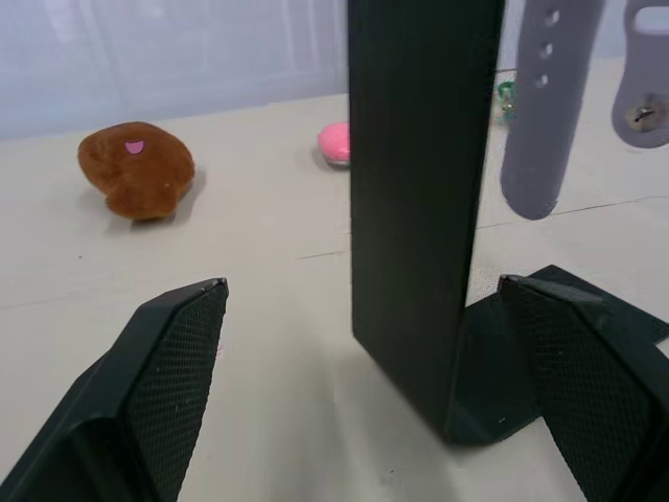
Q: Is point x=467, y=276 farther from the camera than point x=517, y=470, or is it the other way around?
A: Point x=517, y=470.
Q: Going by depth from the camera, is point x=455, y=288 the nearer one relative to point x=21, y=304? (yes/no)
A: Yes.
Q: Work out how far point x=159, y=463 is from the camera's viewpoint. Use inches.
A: Approximately 2.5 inches.
